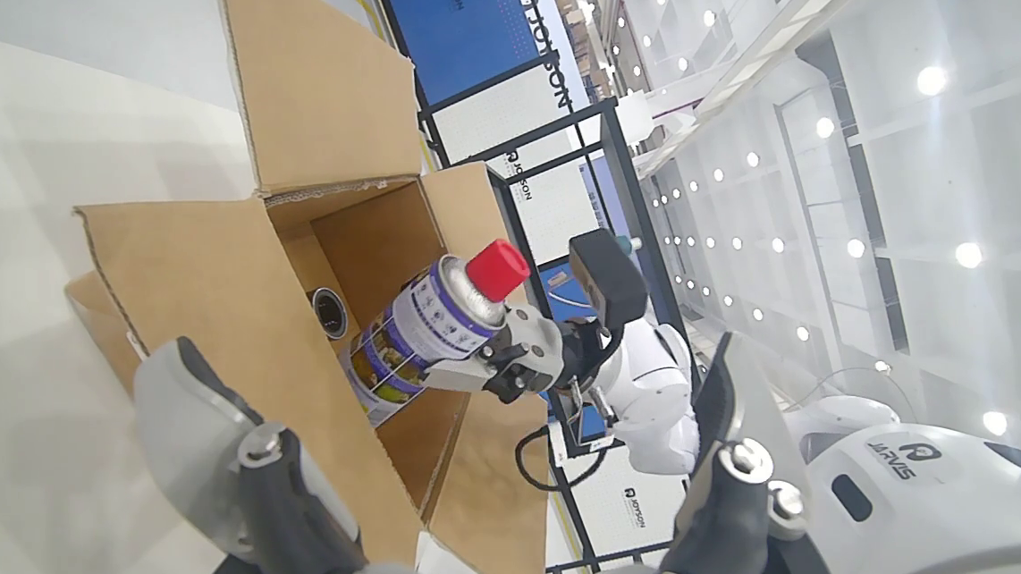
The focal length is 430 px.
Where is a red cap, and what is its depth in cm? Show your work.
Position in the image: (495, 272)
Edge pixels: (477, 288), (519, 251)
Apparent span = sqrt((519 - 477)^2 + (288 - 251)^2) = 56 px
Physical span ≈ 3.6 cm
Distance from the camera = focal length * physical span / apparent span = 430 * 3.6 / 56 = 27.6 cm
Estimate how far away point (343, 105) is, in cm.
30.2
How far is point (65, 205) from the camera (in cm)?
26.9
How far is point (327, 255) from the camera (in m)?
0.546
